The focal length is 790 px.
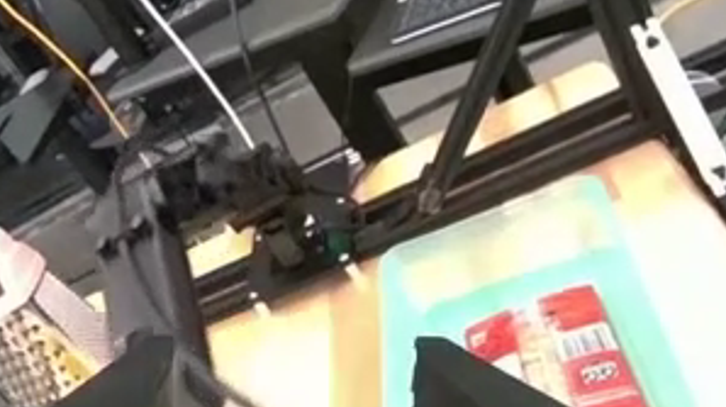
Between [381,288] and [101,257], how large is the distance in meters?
0.365

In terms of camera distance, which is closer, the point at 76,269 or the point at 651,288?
the point at 651,288

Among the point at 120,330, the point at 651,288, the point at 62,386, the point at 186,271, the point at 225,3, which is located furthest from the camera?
the point at 225,3

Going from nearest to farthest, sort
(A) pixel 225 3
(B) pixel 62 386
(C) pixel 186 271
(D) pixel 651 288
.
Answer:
(C) pixel 186 271 < (D) pixel 651 288 < (B) pixel 62 386 < (A) pixel 225 3

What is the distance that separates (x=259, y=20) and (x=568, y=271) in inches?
24.96

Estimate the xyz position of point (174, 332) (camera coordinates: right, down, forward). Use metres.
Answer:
(-0.090, 0.062, 0.366)

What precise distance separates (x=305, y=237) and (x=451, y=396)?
2.397 ft

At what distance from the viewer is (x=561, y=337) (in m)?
0.604

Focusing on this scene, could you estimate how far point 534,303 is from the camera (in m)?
0.645

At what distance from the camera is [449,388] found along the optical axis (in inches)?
3.65

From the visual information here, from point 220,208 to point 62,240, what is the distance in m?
3.159

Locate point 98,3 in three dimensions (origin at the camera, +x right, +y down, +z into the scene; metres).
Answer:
(-0.424, -0.322, 1.223)

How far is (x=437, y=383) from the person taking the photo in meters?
0.097

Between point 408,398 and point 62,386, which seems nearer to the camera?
point 408,398

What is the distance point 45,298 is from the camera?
73.0cm

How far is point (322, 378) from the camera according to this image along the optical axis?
2.330 feet

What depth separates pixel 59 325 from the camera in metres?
0.735

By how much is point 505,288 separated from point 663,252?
0.120 metres

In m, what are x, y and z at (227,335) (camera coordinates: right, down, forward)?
(-0.145, 0.141, 0.829)

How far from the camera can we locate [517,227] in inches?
28.04

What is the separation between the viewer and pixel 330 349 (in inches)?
28.94

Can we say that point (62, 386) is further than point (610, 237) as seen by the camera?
Yes

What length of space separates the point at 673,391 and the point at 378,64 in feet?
1.946
